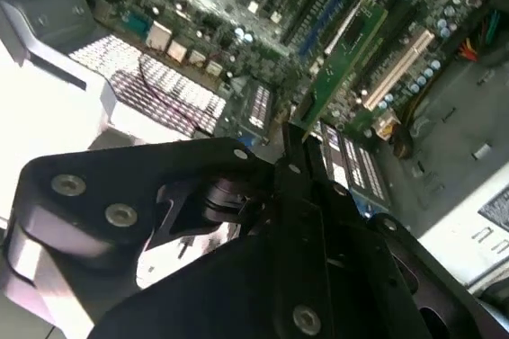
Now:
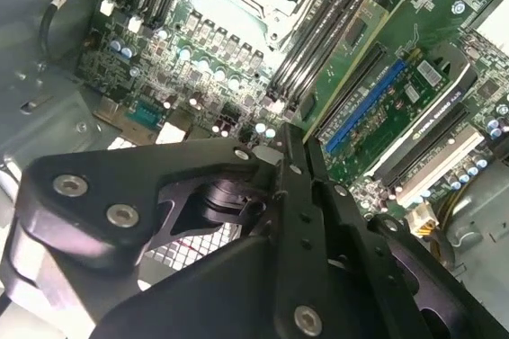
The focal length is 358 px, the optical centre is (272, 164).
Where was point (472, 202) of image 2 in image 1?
[429, 102]
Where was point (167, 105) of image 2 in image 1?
[156, 11]
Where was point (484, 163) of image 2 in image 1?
[437, 64]
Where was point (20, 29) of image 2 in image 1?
out of view
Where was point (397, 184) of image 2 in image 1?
[361, 88]
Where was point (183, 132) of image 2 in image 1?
[169, 32]
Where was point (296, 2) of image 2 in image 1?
out of view
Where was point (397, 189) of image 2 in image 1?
[362, 92]
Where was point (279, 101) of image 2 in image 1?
[254, 1]
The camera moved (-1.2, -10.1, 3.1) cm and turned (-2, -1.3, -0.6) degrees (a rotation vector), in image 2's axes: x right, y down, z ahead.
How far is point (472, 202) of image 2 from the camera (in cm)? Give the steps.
Match in image 1: (429, 102)
Lens distortion: small
Without the rotation = (429, 102) rotated by (2, 1.3, 0.6) degrees = (441, 90)
Disparity in y = 90 - 202 = -112 px
Pixels from centre = 90 - 164 = -74 px
Depth = (focal length × move down - pixels from centre × move ahead) / disparity = (358 × (-10.1) - (-74) × 3.1) / (-112) = (-3615.8 - (-229.4)) / (-112) = -3386.4 / (-112) = 30.2 cm
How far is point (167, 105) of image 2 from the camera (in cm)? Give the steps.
Match in image 1: (156, 11)
Lens distortion: small
Without the rotation = (156, 11) rotated by (2, 1.3, 0.6) degrees = (165, -4)
Disparity in y = -4 - 105 = -109 px
Pixels from centre = -4 - 164 = -168 px
Depth = (focal length × move down - pixels from centre × move ahead) / disparity = (358 × (-10.1) - (-168) × 3.1) / (-109) = (-3615.8 - (-520.8)) / (-109) = -3095 / (-109) = 28.4 cm
